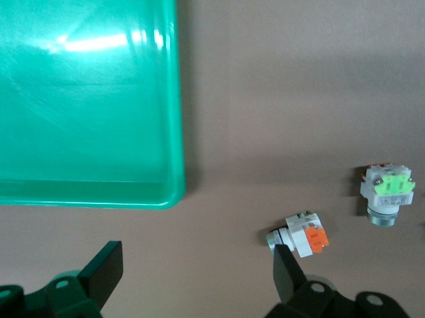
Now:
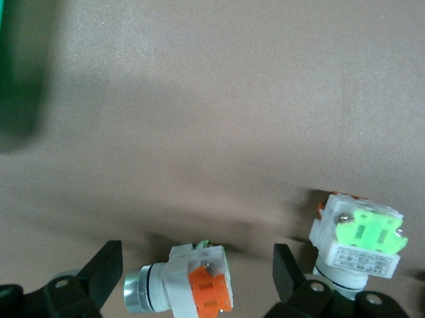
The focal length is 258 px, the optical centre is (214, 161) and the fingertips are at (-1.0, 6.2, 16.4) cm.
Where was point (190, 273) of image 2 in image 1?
[305, 231]
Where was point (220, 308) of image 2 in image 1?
[322, 244]
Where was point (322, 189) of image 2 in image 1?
[361, 166]
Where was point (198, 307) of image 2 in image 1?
[311, 246]
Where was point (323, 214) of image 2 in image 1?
[366, 180]
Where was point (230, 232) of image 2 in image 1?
[315, 203]
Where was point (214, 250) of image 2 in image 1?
[313, 217]
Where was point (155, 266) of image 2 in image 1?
[282, 230]
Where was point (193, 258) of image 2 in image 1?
[303, 222]
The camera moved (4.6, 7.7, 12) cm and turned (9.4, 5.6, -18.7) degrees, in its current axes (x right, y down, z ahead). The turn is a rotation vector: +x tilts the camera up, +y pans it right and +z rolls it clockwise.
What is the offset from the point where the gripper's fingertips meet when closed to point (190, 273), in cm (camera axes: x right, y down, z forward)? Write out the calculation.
Same point in image 1: (305, 231)
Lens distortion: small
With the camera's turn undone = (305, 231) rotated by (-9.4, -5.6, 18.7) degrees = (248, 299)
Shift in x = 248 - 190 = 58 px
Pixels from centre = 248 - 214 = 34 px
Depth = (focal length · move right - pixels from centre · move ahead) / shift = (258 · 4.6 - 34 · 12) / 58 = (1186.8 - 408) / 58 = 778.8 / 58 = 13.4 cm
Right of the camera = (x - centre x) · depth / focal length = (190 - 214) · 13.4 / 258 = -1.2 cm
Down from the camera = (y - centre y) · depth / focal length = (273 - 161) · 13.4 / 258 = 5.8 cm
Offset = (right, down, depth) - fingertips = (-1.2, 5.8, 13.4) - (-1.0, 6.2, 16.4) = (-0.2, -0.4, -3.0) cm
If I closed now, would that point be between the fingertips? maybe
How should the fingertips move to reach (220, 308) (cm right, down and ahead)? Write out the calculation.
Same point in image 1: (322, 244)
Lens distortion: small
With the camera's turn undone = (322, 244) rotated by (-9.4, -5.6, 18.7) degrees = (261, 318)
Shift in x = 261 - 220 = 41 px
Pixels from centre = 261 - 214 = 47 px
Depth = (focal length · move right - pixels from centre · move ahead) / shift = (258 · 4.6 - 47 · 12) / 41 = (1186.8 - 564) / 41 = 622.8 / 41 = 15.2 cm
Right of the camera = (x - centre x) · depth / focal length = (220 - 214) · 15.2 / 258 = 0.4 cm
Down from the camera = (y - centre y) · depth / focal length = (308 - 161) · 15.2 / 258 = 8.7 cm
Offset = (right, down, depth) - fingertips = (0.4, 8.7, 15.2) - (-1.0, 6.2, 16.4) = (1.4, 2.5, -1.2) cm
If I closed now, would that point be between the fingertips? no
